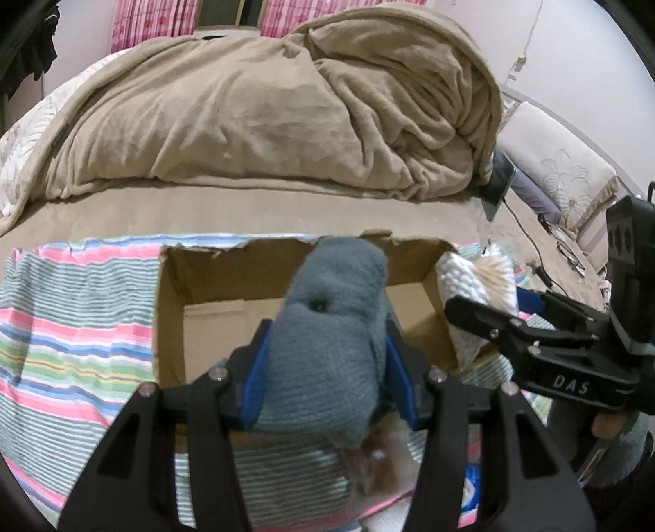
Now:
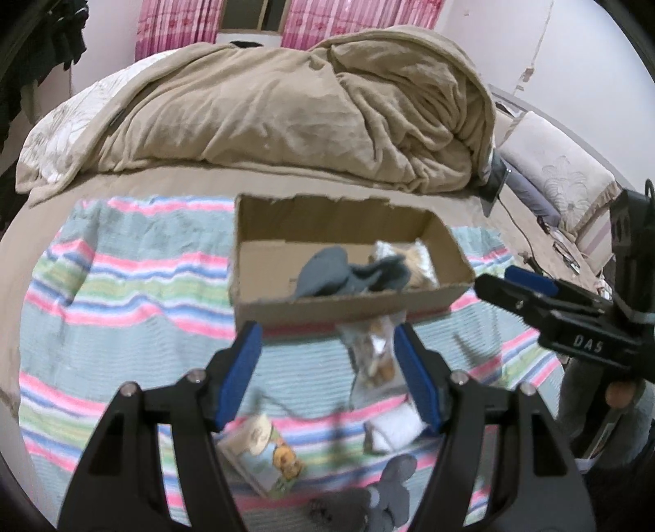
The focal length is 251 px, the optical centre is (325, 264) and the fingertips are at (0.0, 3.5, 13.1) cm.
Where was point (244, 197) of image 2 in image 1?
[171, 252]
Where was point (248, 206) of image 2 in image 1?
[181, 262]
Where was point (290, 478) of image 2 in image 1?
out of view
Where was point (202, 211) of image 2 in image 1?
[137, 259]
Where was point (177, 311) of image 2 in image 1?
[115, 407]
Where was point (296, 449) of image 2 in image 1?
out of view
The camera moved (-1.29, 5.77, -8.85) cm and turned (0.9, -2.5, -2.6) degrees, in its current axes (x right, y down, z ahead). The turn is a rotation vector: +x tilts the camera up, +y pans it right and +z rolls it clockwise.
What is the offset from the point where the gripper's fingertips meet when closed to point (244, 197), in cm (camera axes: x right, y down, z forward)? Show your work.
Match in image 1: (171, 252)
Lens distortion: too large to triangulate
Depth by eye ≈ 23.8 cm
Right of the camera ≈ -8.2 cm
Down from the camera ≈ -6.8 cm
Offset = (right, down, depth) - fingertips = (-8.2, -6.8, 23.8) - (0.0, 3.5, 13.1) = (-8.2, -10.3, 10.7) cm
Between the fingers? no
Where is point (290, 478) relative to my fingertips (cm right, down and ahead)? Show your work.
Match in image 1: out of view, so can't triangulate
Depth by eye ≈ 13.8 cm
Right of the camera ≈ -2.6 cm
Down from the camera ≈ 16.3 cm
Offset = (right, down, depth) - fingertips = (-2.6, 16.3, 13.8) - (0.0, 3.5, 13.1) = (-2.6, 12.8, 0.7) cm
Between the fingers? no
